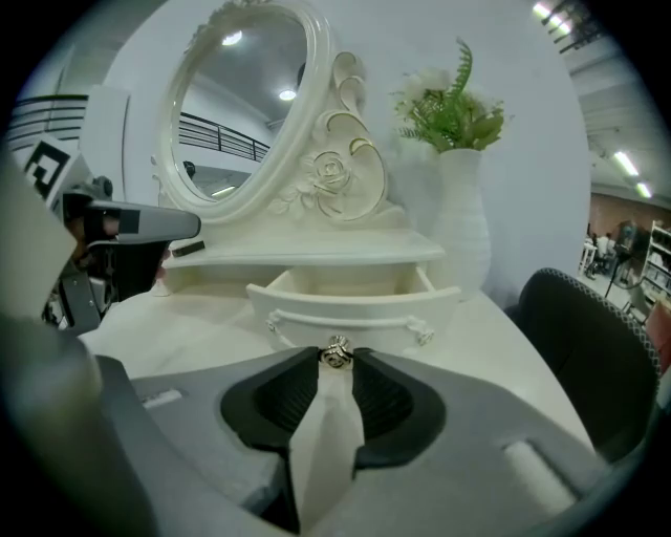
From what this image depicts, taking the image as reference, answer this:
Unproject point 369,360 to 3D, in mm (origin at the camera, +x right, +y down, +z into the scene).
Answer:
(19, 55, 85)

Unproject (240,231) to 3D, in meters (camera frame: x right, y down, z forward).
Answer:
(-0.211, -0.078, 0.312)

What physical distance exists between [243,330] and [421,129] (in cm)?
36.4

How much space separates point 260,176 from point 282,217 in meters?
0.085

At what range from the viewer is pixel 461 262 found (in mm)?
172

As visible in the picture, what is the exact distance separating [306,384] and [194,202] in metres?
0.456

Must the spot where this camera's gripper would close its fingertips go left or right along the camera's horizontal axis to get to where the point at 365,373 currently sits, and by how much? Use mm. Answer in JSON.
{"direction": "right", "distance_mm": 24}

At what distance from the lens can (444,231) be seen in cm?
18.9

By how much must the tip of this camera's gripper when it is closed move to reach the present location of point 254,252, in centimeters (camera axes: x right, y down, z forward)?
(-9.8, -7.2, 8.2)

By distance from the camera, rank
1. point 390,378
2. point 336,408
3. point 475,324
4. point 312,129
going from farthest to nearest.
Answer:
1. point 312,129
2. point 475,324
3. point 336,408
4. point 390,378

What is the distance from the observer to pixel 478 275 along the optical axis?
16.7cm

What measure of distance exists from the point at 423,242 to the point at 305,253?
0.131m

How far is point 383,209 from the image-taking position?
0.246 metres

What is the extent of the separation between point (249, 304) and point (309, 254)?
167 mm

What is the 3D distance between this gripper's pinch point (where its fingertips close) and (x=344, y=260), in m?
0.072

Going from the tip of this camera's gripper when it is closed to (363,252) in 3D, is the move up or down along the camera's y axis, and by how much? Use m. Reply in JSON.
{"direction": "up", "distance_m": 0.067}

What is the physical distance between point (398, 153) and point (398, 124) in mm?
49

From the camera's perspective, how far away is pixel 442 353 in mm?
128

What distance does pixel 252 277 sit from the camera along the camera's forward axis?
29.8 centimetres

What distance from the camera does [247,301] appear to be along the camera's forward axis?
251 mm

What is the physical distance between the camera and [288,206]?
27.3 centimetres

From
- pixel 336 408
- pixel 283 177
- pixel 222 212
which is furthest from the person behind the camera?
pixel 222 212

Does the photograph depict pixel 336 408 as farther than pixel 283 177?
No

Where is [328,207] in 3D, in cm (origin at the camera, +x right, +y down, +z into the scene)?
(-1.4, -10.1, 25.8)

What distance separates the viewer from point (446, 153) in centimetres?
15.3

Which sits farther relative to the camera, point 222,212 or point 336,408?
point 222,212

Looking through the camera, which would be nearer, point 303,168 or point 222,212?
point 303,168
